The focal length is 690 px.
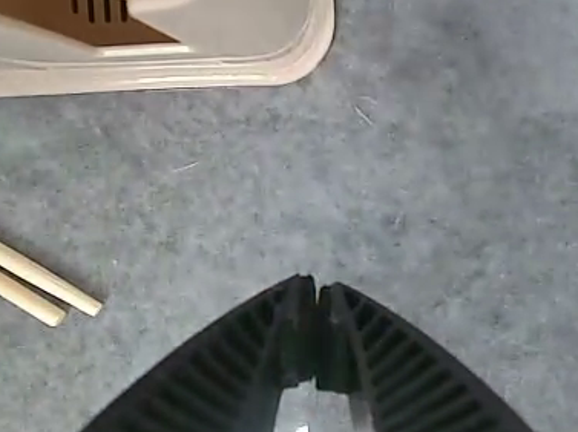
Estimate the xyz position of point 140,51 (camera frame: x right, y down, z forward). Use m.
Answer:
(-0.033, -0.036, 0.156)

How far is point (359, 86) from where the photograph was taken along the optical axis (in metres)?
0.206

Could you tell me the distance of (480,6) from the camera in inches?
7.84

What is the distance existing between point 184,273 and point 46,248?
4.2 cm

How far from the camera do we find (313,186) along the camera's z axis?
210mm

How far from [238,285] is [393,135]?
66mm

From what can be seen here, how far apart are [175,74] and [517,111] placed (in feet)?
0.334

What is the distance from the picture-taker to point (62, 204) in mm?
220

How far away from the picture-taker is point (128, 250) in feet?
0.718

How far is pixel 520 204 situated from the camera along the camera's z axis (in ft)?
0.665

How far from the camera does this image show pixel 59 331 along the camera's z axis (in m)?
0.224

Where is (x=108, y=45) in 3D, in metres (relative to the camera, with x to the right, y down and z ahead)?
(-0.038, -0.036, 0.149)

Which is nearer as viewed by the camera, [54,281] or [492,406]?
[492,406]

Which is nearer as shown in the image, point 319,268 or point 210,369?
point 210,369

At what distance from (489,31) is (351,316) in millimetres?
118

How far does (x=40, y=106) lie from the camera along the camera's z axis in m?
0.218

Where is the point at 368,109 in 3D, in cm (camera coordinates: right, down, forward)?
(2.4, -3.2, 20.6)

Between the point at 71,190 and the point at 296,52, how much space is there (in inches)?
3.16

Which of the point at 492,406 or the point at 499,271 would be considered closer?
the point at 492,406

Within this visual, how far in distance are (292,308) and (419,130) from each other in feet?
0.333

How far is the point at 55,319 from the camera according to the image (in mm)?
222
